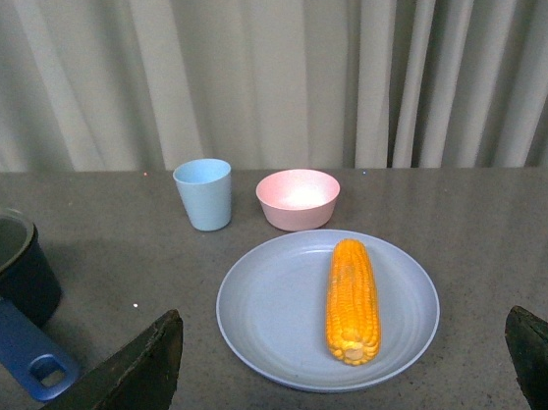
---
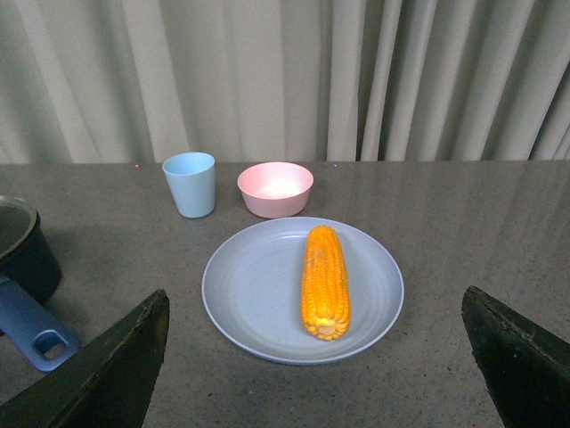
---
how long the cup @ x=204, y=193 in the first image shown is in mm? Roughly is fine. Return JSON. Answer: {"answer_mm": 102}
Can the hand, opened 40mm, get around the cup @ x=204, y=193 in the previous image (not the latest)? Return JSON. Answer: {"answer": false}
